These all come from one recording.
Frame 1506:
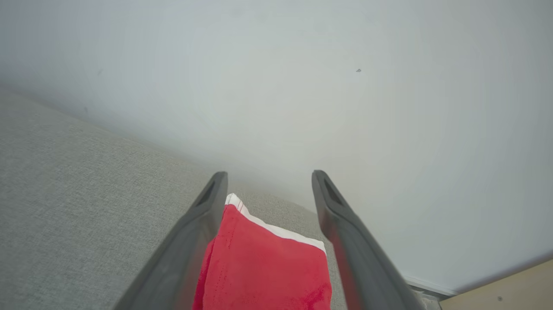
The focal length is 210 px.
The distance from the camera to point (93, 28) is 30.1 centimeters.
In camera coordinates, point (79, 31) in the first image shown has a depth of 30.3 centimeters.
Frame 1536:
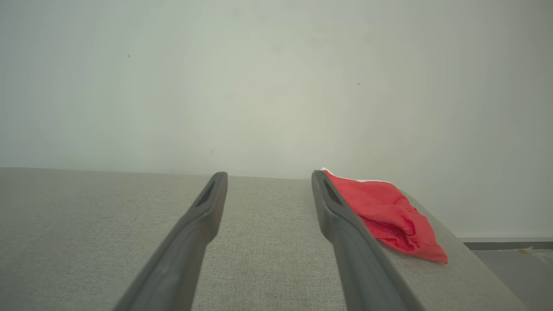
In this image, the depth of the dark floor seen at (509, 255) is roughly 70.9 centimeters.
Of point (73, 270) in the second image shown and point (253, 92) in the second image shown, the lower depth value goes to point (73, 270) in the second image shown.
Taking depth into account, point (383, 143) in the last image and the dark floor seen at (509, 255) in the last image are 67.3 centimeters apart.
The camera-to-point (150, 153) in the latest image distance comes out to 59.5 centimeters.
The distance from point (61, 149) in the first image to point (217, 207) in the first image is 26.3 centimeters.
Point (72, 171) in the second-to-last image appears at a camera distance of 21.4 centimeters.
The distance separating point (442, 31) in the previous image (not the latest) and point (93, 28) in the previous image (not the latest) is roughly 51.2 centimeters.
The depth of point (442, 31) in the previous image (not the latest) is 28.7 centimeters.
